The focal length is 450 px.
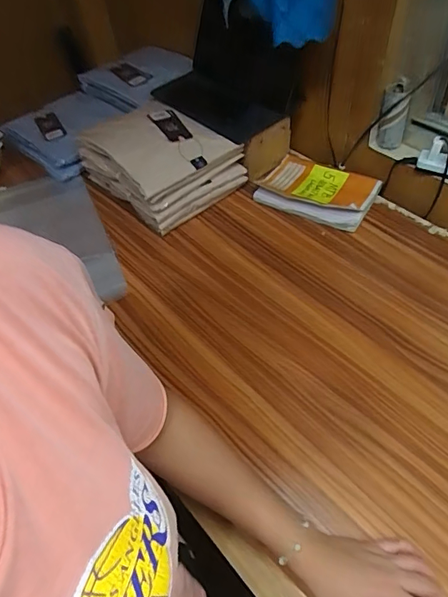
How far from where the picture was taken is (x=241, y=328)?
2.266ft

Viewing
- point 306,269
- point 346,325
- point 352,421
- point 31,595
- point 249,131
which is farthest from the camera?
point 249,131

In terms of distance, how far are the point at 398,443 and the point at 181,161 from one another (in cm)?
55.9

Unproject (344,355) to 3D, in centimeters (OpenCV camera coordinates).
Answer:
(17.4, 8.2, 65.0)

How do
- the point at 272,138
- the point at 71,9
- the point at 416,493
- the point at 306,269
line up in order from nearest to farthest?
the point at 416,493
the point at 306,269
the point at 272,138
the point at 71,9

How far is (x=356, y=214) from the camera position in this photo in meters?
0.798

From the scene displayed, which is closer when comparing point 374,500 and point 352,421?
point 374,500

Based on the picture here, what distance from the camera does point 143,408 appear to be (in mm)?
370

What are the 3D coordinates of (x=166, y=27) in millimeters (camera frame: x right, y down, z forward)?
(-135, -631, 1037)

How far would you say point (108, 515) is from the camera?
0.794 ft

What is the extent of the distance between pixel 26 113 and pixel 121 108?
22.9cm

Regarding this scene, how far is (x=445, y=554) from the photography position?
0.491 meters

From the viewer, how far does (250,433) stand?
23.10 inches

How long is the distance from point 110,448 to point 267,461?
35.1 cm

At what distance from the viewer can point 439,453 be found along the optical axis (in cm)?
55.5

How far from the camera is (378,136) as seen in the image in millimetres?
820

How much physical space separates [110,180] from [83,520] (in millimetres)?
738

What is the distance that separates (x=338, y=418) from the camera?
0.589m

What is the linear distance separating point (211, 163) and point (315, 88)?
9.54 inches

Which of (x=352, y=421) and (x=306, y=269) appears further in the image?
(x=306, y=269)

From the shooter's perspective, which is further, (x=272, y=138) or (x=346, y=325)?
(x=272, y=138)

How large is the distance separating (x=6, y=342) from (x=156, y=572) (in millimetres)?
158

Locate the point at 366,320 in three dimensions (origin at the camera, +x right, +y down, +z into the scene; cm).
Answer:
(21.7, 3.4, 68.1)
